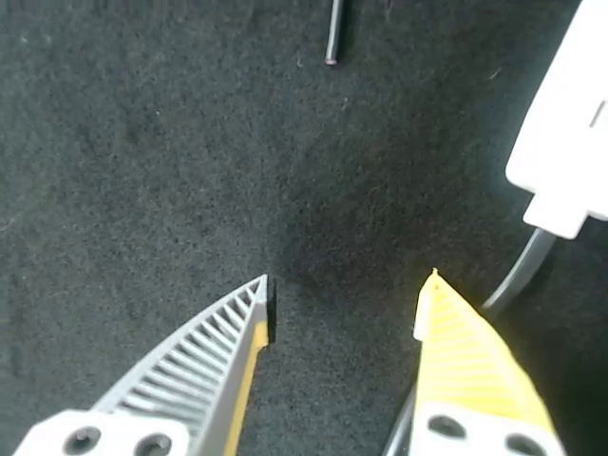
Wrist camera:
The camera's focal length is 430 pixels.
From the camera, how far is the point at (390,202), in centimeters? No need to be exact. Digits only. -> 12
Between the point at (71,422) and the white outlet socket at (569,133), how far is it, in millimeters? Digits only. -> 112
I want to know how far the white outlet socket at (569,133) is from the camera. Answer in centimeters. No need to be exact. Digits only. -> 9
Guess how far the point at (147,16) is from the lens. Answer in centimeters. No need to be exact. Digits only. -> 13
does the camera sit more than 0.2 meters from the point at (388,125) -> no
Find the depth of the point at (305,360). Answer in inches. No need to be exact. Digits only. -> 5
